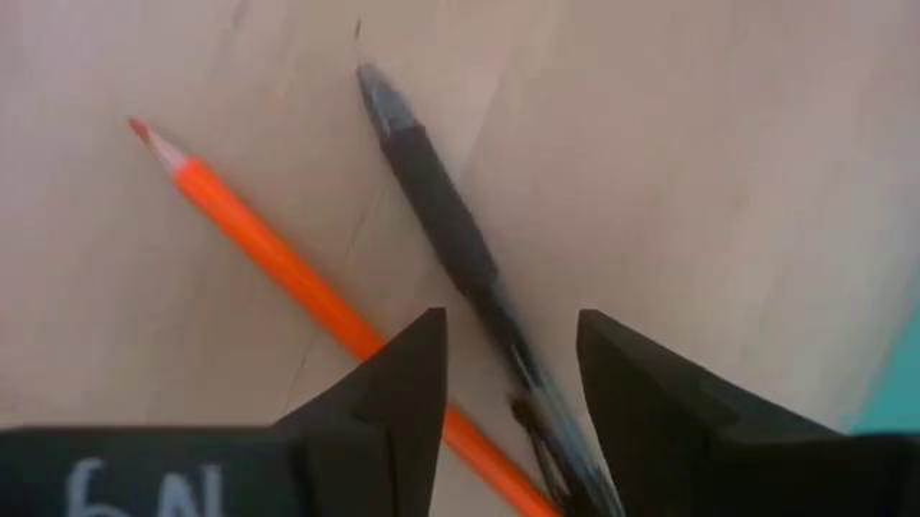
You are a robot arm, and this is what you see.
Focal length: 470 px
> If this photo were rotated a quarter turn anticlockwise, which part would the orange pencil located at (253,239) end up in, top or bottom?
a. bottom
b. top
a
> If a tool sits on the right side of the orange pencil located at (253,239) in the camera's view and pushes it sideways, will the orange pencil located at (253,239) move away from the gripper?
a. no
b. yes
b
